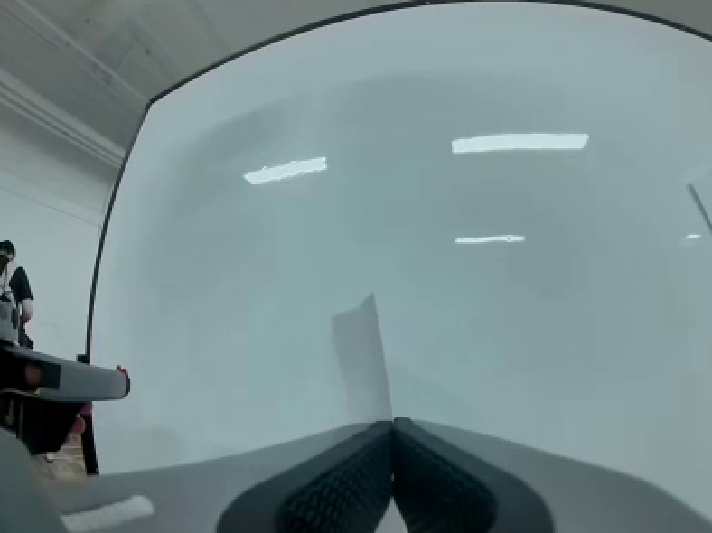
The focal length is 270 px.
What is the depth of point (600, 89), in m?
0.226
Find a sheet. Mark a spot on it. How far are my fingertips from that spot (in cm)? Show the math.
Where the fingertips would meet: pixel (375, 411), depth ≈ 10.7 cm
Sheet: pixel (362, 351), depth ≈ 23.1 cm
Ahead = object depth − fingertip depth = 23.1 − 10.7 = 12.4 cm
Right of the fingertips ≈ -1.9 cm
Down from the fingertips ≈ 0.6 cm
Distance = √(ahead² + right² + down²) = √(12.4² + (-1.9)² + 0.6²) = 12.6 cm
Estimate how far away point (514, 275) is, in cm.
21.6
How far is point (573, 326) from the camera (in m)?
0.198
